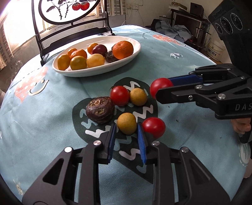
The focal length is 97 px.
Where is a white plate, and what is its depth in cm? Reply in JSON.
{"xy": [97, 73], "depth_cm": 17.4}
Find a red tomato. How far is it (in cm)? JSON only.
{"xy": [154, 127], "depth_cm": 10.2}
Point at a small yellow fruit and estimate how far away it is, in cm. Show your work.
Pixel: (126, 125)
Opposite edges: (116, 124), (137, 124)
Size in pixels = 137 - 116 = 21 px
True size ≈ 2.5 cm
Distance = focal length × true size / size in pixels = 97 × 2.5 / 21 = 11.5 cm
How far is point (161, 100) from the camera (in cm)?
10.5
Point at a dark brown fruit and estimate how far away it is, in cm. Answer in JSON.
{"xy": [100, 109], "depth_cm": 12.1}
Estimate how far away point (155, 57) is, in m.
0.24
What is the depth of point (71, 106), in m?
0.15
